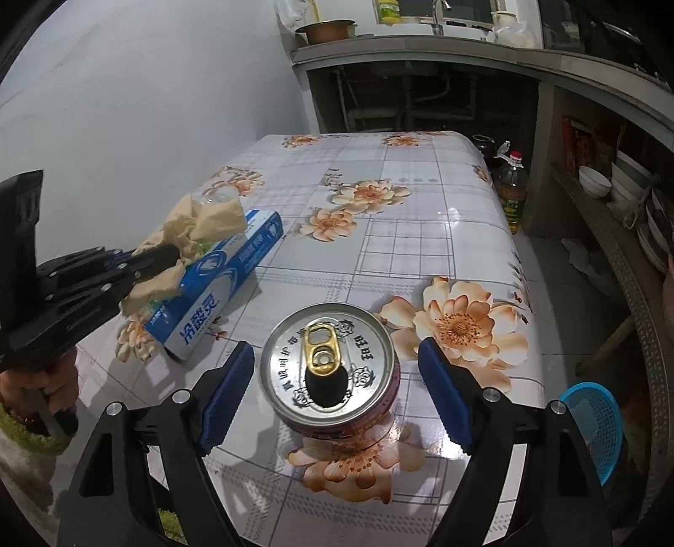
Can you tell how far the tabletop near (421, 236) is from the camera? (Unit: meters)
The tabletop near (421, 236) appears at a camera distance of 0.28 meters.
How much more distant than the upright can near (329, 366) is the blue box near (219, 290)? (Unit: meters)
Along the optical axis, the blue box near (219, 290) is offset behind the upright can near (329, 366) by 0.15 meters.
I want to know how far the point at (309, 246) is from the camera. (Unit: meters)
In camera coordinates, the point at (309, 246) has a depth of 0.30 meters.
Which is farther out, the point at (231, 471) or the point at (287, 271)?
Looking at the point at (231, 471) and the point at (287, 271), the one further back is the point at (287, 271).
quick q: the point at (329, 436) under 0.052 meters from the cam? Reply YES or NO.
NO.
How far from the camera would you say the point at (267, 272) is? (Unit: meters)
From where the picture was taken, the point at (267, 272) is about 0.28 meters away.
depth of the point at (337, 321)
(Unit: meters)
The distance between the lens and the point at (337, 321) is 0.12 meters.
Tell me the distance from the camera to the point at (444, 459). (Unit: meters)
In this image, the depth of the point at (444, 459) is roughly 0.13 meters.
